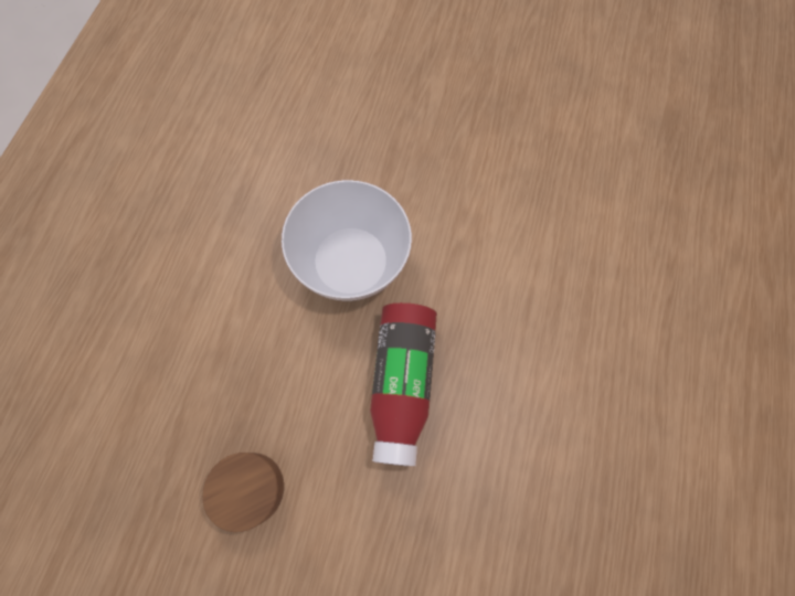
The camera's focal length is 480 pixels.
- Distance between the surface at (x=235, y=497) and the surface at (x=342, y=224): 22.1 centimeters
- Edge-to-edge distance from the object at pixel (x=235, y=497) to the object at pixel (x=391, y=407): 6.6 centimeters
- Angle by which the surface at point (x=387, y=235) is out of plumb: 29°
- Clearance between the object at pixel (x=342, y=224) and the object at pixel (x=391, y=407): 1.1 centimeters
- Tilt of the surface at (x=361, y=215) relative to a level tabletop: 62°
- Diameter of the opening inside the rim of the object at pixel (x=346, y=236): 9.4 centimeters
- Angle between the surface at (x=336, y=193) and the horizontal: 76°
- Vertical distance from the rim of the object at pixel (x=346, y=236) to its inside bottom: 4.5 centimeters
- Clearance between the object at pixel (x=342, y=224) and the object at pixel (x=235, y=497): 11.9 centimeters
